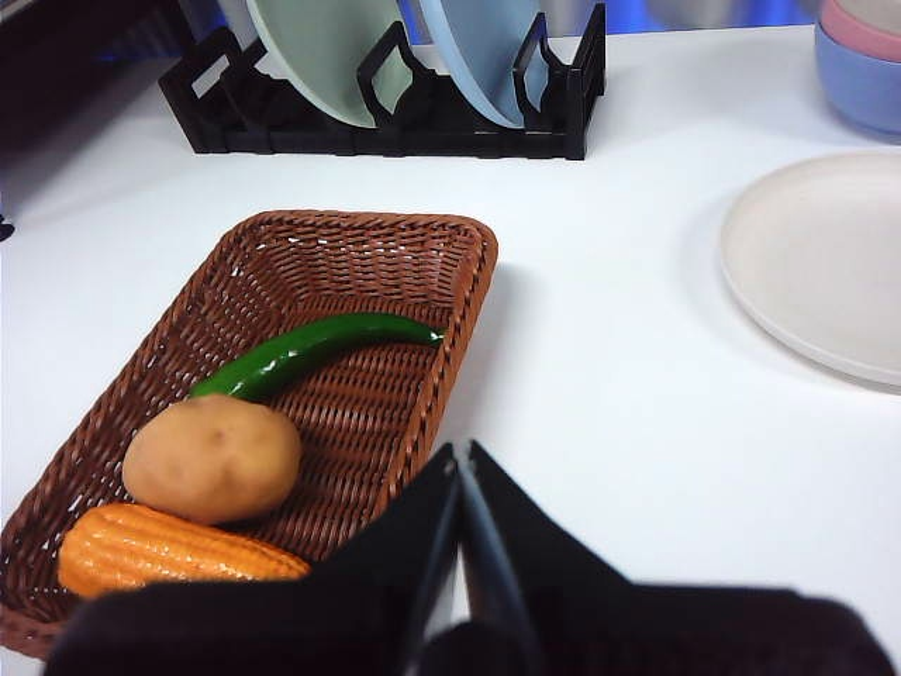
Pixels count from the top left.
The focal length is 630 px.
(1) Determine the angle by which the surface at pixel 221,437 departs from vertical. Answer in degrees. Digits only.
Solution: 77
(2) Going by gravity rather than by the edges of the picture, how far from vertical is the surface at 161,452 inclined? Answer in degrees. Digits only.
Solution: 71
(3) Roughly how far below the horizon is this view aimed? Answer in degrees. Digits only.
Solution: 46
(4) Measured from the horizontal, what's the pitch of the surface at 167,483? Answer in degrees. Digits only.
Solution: 43
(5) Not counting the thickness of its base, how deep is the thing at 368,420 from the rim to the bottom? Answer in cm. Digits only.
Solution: 5
